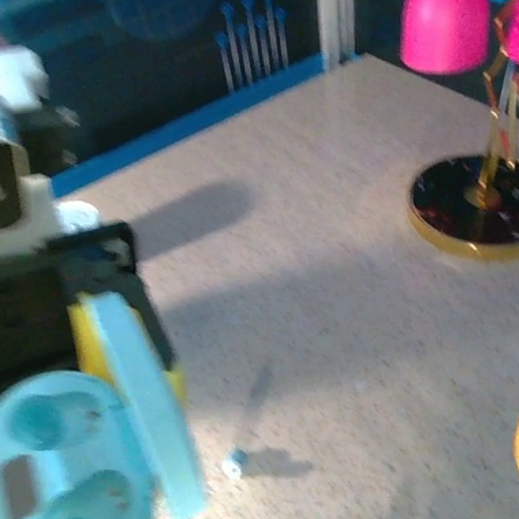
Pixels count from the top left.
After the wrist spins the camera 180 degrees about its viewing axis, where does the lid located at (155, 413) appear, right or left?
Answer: right
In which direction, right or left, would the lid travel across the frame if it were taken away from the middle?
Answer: left
